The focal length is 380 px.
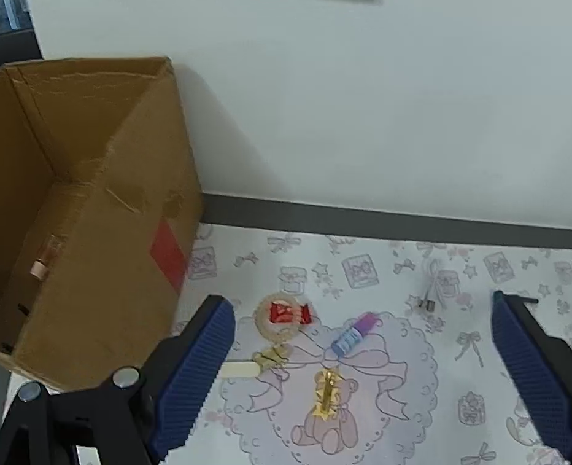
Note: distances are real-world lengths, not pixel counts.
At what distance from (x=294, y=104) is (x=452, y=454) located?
0.402 m

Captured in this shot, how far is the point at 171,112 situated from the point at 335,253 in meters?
0.253

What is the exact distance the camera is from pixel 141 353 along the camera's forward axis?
32.7 cm

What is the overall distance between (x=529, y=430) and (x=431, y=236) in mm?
285

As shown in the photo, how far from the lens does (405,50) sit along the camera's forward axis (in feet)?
0.979

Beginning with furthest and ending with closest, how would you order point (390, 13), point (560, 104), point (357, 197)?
point (357, 197) > point (560, 104) > point (390, 13)

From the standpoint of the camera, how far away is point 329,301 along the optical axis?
42.5 cm

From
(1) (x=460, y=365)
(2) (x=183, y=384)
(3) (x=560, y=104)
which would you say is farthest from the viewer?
(1) (x=460, y=365)

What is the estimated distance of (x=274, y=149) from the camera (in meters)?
0.432

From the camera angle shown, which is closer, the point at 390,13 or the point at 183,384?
the point at 183,384

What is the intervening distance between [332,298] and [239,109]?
23.5 centimetres

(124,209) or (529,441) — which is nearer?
(124,209)

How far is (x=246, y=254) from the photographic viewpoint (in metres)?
0.463

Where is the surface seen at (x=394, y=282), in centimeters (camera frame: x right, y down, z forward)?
(12.9, 6.1, 43.6)

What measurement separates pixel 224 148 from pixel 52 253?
27.9cm

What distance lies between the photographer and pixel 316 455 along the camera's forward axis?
330 mm

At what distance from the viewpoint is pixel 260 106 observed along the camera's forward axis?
38.2cm

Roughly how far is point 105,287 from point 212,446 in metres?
0.198

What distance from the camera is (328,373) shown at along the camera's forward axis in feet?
1.227

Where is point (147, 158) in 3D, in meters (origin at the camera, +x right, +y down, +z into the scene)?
(-0.122, -0.060, 0.308)

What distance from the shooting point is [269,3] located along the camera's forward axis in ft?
0.925

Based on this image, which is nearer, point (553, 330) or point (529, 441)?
point (529, 441)

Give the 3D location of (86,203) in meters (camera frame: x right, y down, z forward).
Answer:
(-0.134, -0.016, 0.225)
